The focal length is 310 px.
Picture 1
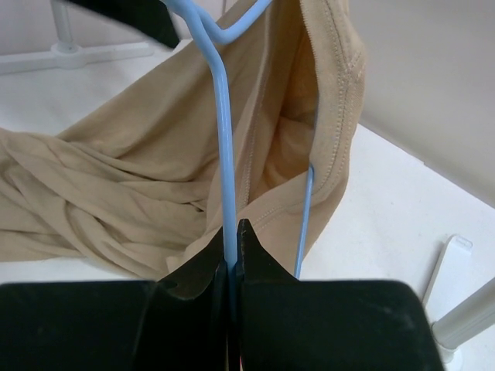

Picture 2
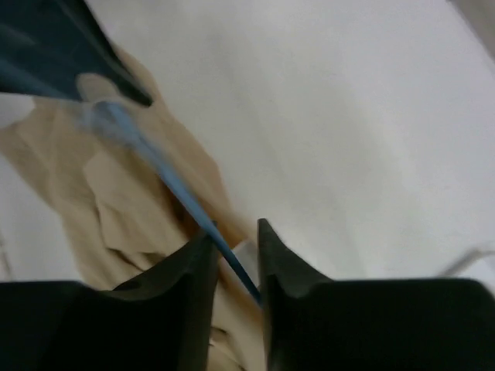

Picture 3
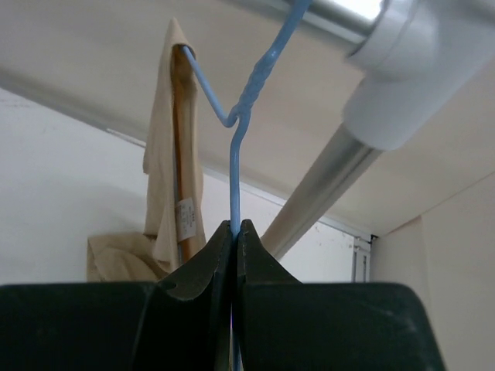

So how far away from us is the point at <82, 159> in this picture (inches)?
It's roughly 27 inches from the lens.
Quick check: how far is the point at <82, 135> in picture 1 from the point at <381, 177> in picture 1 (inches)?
Best guess: 18 inches.
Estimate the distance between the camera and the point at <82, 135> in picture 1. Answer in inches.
Roughly 15 inches.
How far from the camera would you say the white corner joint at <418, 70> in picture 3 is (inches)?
Maybe 3 inches.
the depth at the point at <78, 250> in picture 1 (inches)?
12 inches.
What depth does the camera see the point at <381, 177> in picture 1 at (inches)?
Estimated at 20 inches.
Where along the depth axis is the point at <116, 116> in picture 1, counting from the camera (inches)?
That's 14 inches.
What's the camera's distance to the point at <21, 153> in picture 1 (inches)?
The depth is 14 inches.
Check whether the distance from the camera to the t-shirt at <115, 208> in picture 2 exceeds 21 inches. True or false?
False.
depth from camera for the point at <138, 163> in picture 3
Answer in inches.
29 inches from the camera.
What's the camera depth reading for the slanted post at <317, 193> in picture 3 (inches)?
It's 6 inches away.
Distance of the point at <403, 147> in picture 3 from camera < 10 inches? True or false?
False.
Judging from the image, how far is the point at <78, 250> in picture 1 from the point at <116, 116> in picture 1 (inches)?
They're about 6 inches apart.
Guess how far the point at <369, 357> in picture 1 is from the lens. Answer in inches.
The depth is 1 inch.
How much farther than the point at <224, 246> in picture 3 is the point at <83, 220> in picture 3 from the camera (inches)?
The point at <83, 220> in picture 3 sits 20 inches further back.
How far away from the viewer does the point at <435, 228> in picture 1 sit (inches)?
Somewhere near 18 inches.
